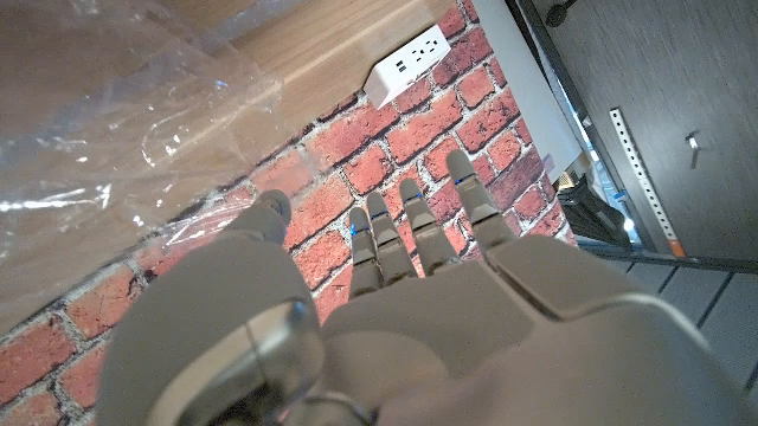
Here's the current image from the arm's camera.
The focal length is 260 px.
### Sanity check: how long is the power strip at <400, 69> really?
I'd guess 148 millimeters.

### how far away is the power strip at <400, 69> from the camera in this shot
The depth is 405 millimeters.

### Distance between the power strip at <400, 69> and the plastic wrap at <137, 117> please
Just about 339 millimeters.

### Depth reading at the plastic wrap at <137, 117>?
I'd estimate 175 millimeters.

